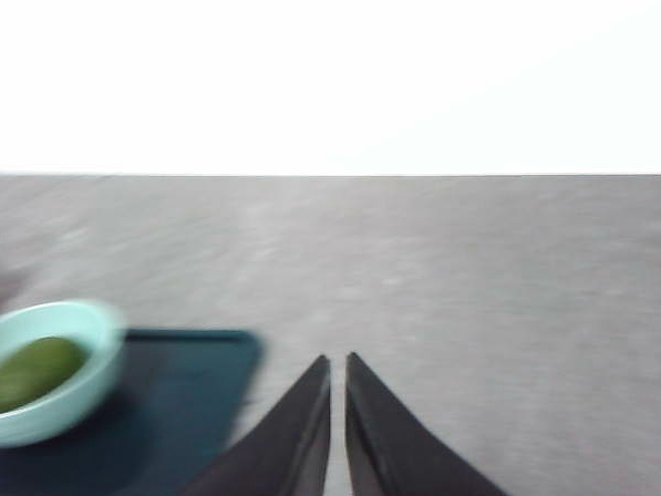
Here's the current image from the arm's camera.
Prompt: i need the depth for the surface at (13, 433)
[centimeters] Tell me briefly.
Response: The surface at (13, 433) sits 32.0 centimeters from the camera.

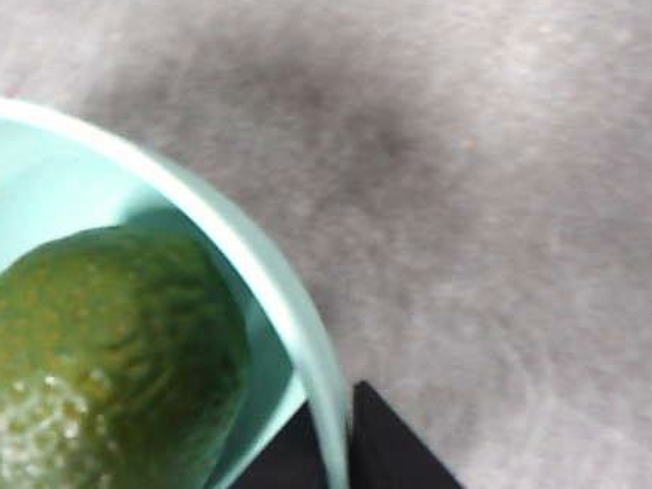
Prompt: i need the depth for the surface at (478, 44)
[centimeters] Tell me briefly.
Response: The surface at (478, 44) sits 14.2 centimeters from the camera.

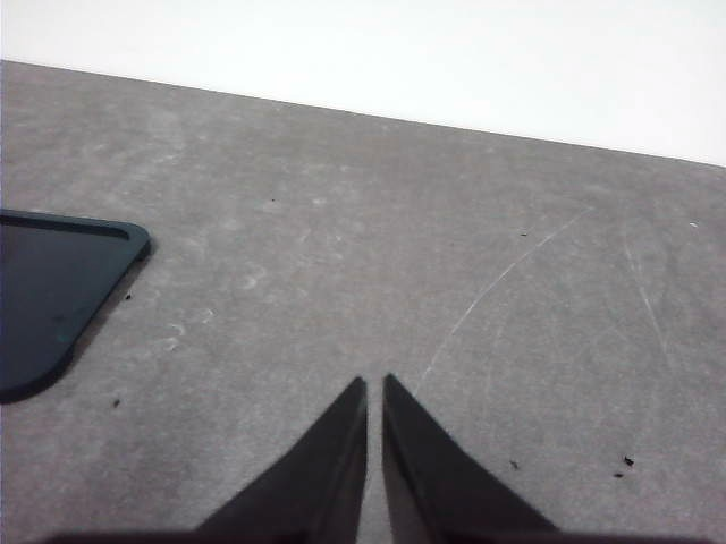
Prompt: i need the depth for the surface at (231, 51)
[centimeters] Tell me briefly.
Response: The surface at (231, 51) sits 66.4 centimeters from the camera.

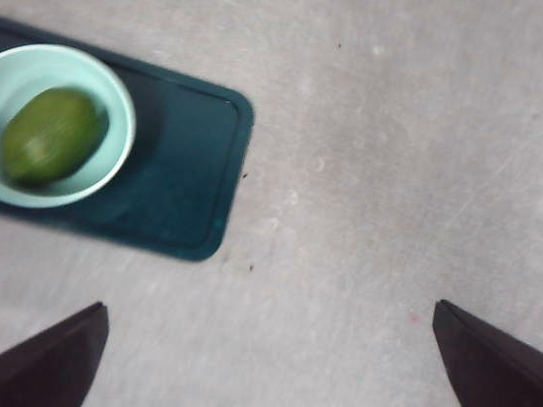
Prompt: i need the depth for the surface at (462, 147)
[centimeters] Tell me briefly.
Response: The surface at (462, 147) sits 46.1 centimeters from the camera.

